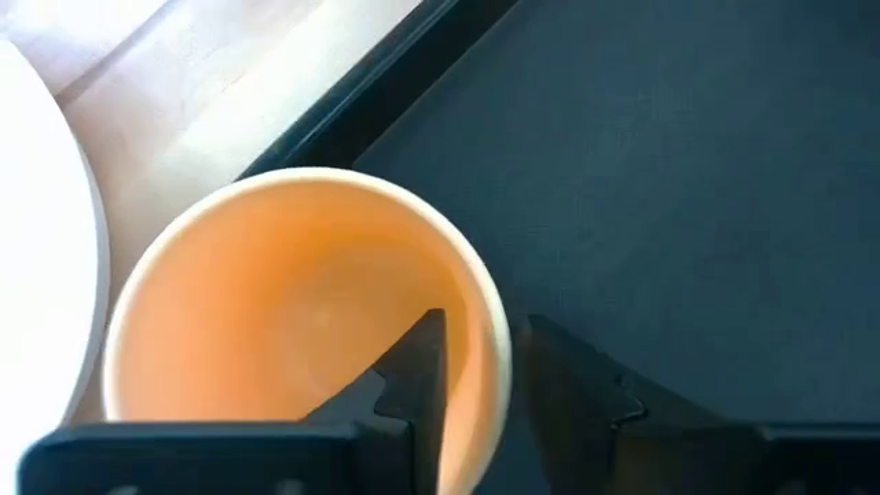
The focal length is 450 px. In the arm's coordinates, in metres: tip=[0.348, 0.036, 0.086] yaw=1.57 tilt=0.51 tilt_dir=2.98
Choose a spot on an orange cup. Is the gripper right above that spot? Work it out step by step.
Orange cup: pixel (289, 316)
Spot straight below the gripper: (485, 329)
Offset right in the image ≈ -0.059 m
Offset up in the image ≈ 0.004 m
Image right, in the arm's axes = (cos(yaw), sin(yaw)) = (cos(1.57), sin(1.57)) = (0.001, 1.000)
Image up, in the arm's axes = (-sin(yaw), cos(yaw)) = (-1.000, 0.001)
Move = offset right × image right + offset up × image up = -0.059 × (0.001, 1.000) + 0.004 × (-1.000, 0.001) = (-0.004, -0.059) m
Target = tip + move = (0.348, 0.036) + (-0.004, -0.059) = (0.344, -0.023) m
Length of the move = √((-0.004)² + (-0.059)²) = 0.059 m
Lined up (within 0.02 m)? 0.059 ≥ 0.02, so no
